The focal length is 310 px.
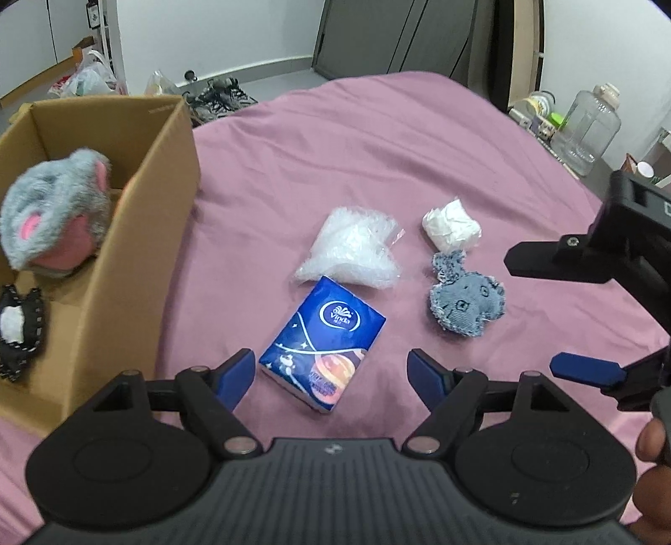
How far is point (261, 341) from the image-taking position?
18.7cm

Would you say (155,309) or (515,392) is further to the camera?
(155,309)

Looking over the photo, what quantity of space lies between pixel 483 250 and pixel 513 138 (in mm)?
259

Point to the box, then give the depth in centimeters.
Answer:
(138, 235), 13.2 centimeters

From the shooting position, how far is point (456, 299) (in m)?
0.208

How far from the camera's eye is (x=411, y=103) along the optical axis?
0.355 meters

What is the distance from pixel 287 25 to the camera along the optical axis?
1.017 metres

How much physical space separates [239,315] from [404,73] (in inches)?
18.74

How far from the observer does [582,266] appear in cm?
9.0

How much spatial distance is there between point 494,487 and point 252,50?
4.776 feet

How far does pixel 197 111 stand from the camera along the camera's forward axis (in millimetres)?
865

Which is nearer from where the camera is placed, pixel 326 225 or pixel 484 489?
pixel 484 489

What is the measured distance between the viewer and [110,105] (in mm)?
148

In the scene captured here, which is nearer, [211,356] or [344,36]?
[211,356]

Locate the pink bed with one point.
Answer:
(335, 167)

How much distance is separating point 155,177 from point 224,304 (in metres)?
0.092

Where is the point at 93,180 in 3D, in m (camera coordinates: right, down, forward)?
(-0.160, -0.066, 0.157)

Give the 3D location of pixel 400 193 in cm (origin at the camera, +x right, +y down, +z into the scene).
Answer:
(6.1, -7.7, 26.9)

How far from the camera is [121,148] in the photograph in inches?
6.96
